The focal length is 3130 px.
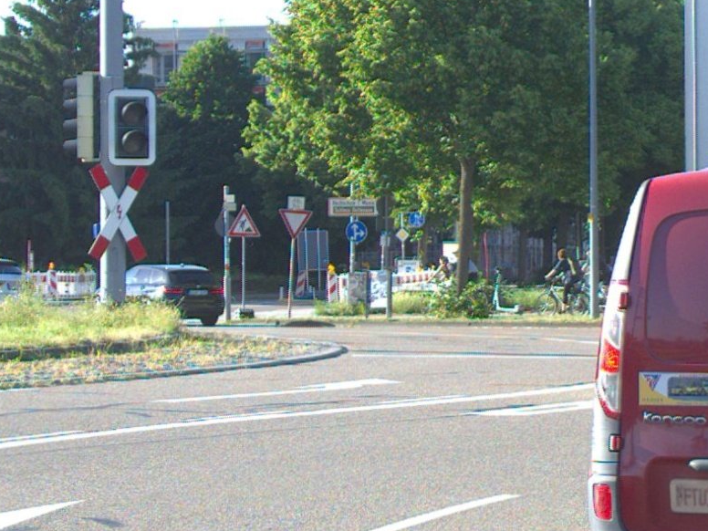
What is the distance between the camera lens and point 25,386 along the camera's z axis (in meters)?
27.9

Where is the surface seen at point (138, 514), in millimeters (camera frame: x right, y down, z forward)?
(-1119, 1280, 16167)

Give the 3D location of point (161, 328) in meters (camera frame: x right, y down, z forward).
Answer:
(-2.24, 0.74, 36.58)

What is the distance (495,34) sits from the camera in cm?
7043

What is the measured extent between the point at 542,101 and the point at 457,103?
219 centimetres

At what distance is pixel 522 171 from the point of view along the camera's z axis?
75.9m

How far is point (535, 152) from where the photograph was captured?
70.8 m

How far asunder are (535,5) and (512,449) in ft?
166

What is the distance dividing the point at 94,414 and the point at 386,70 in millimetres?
47494

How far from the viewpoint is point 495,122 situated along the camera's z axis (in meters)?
70.8

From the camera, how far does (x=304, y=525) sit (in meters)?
15.7

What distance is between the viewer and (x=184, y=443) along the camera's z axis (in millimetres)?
20788

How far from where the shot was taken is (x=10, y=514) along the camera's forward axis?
1604 cm

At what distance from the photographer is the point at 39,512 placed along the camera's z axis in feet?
53.0

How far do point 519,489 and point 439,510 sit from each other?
51.8 inches

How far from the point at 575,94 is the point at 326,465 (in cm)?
5288

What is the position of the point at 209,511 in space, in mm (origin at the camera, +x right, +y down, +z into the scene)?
(-755, 1272, 16276)
